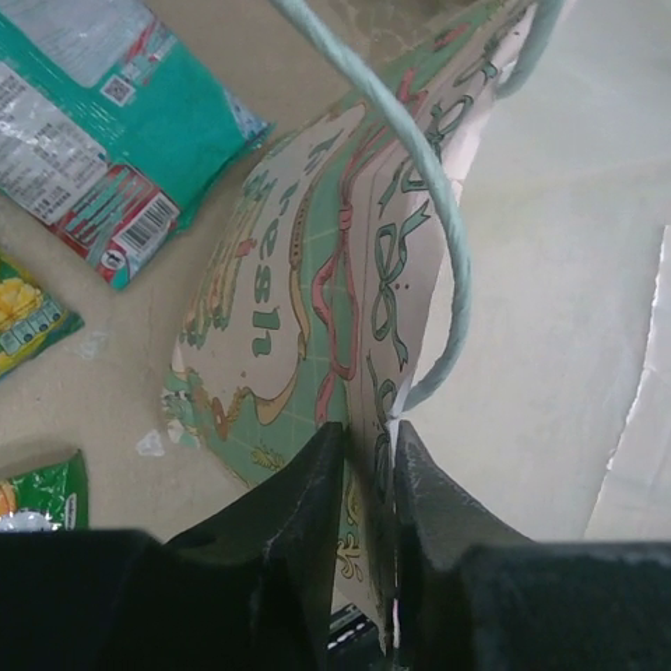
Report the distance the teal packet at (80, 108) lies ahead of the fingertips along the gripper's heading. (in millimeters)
177 mm.
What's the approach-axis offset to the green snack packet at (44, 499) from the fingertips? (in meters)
0.046 m.
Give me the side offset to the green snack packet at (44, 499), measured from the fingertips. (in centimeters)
17.4 cm to the left.
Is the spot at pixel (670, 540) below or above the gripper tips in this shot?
Below.
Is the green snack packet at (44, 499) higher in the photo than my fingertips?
No.
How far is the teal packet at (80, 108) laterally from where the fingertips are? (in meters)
0.143 m to the left.
